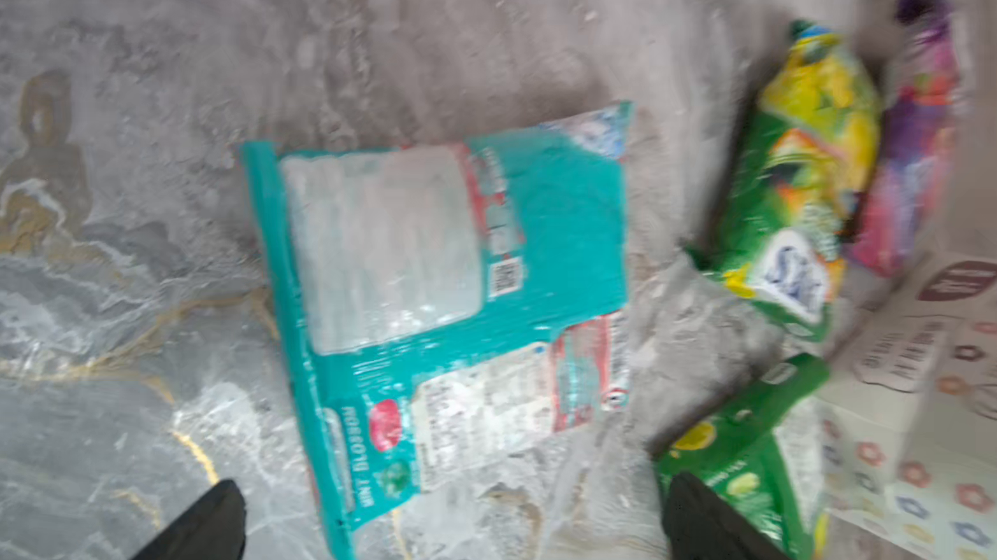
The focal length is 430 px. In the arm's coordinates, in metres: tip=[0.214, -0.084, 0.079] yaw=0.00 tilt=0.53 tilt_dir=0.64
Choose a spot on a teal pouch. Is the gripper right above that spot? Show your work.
Teal pouch: pixel (446, 255)
Going straight down, the gripper lands at: (388, 391)
Error right in the image ≈ 0.019 m
Error up in the image ≈ 0.042 m
Image right, in the arm's axes = (cos(yaw), sin(yaw)) = (cos(0.00), sin(0.00)) = (1.000, 0.000)
Image up, in the arm's axes = (-sin(yaw), cos(yaw)) = (0.000, 1.000)
Move = error right × image right + error up × image up = 0.019 × (1.000, 0.000) + 0.042 × (0.000, 1.000) = (0.019, 0.042) m
Goal = tip + move = (0.214, -0.084) + (0.019, 0.042) = (0.233, -0.042) m
Distance to move = √(0.019² + 0.042²) = 0.046 m
Lined up (within 0.02 m)? 0.046 ≥ 0.02, so no
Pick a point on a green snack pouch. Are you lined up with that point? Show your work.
Green snack pouch: pixel (807, 157)
Going straight down, the gripper lands at: (388, 391)
Error right in the image ≈ 0.217 m
Error up in the image ≈ 0.074 m
Image right, in the arm's axes = (cos(yaw), sin(yaw)) = (cos(0.00), sin(0.00)) = (1.000, 0.000)
Image up, in the arm's axes = (-sin(yaw), cos(yaw)) = (0.000, 1.000)
Move = error right × image right + error up × image up = 0.217 × (1.000, 0.000) + 0.074 × (0.000, 1.000) = (0.217, 0.074) m
Goal = tip + move = (0.214, -0.084) + (0.217, 0.074) = (0.431, -0.010) m
Distance to move = √(0.217² + 0.074²) = 0.229 m
Lined up (within 0.02 m)? 0.229 ≥ 0.02, so no
